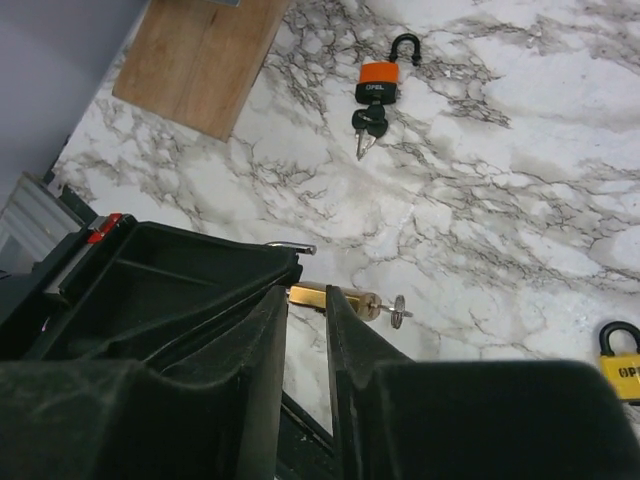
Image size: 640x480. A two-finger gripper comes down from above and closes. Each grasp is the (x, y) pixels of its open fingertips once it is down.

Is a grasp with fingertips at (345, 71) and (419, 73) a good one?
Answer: Yes

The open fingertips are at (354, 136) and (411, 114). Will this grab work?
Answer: No

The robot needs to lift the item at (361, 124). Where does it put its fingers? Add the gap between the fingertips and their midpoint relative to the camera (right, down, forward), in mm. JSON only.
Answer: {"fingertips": [[351, 85], [408, 90]], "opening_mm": 68, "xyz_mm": [65, -177, 448]}

